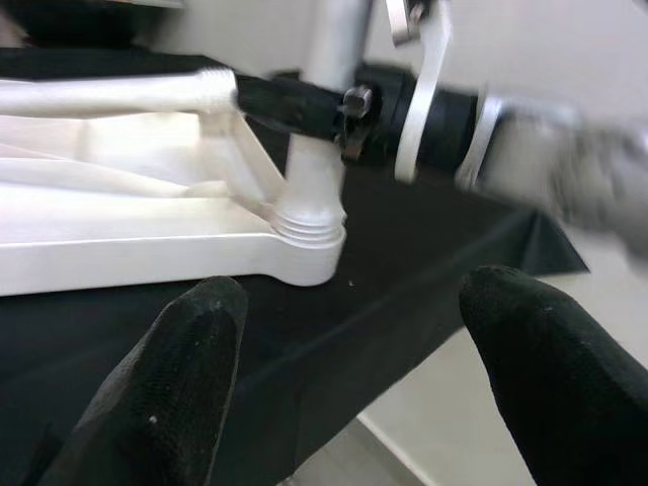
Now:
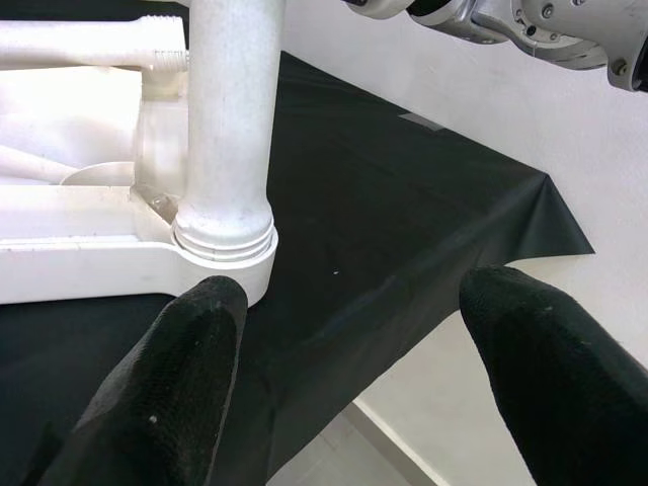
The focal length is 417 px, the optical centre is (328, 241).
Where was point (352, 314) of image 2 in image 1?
[370, 320]
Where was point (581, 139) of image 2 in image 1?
hidden
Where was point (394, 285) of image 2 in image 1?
[405, 296]
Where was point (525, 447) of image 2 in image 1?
on the gripper
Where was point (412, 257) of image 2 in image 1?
[421, 272]
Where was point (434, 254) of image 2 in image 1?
[440, 270]
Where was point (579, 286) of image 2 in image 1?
hidden
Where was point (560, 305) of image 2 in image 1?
on the gripper
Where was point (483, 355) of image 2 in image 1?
on the gripper
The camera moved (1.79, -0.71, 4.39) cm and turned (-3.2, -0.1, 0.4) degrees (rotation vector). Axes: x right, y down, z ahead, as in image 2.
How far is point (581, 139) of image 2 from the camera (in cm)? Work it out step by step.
Match in image 1: hidden, so can't triangulate
Depth by eye ~ 50.7 cm
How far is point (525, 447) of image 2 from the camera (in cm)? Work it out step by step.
Match in image 1: it moves with the camera, so can't triangulate
Depth by eye ~ 7.3 cm
